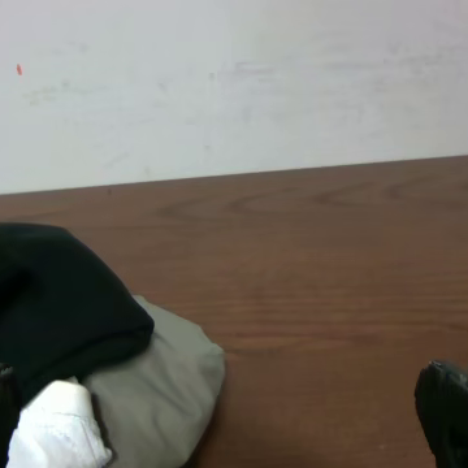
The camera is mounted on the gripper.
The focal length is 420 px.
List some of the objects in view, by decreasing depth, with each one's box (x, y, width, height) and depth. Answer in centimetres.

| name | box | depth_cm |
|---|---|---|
| gray cloth | [82, 296, 143, 172] | 21.5 |
| white cloth | [6, 381, 106, 87] | 18.7 |

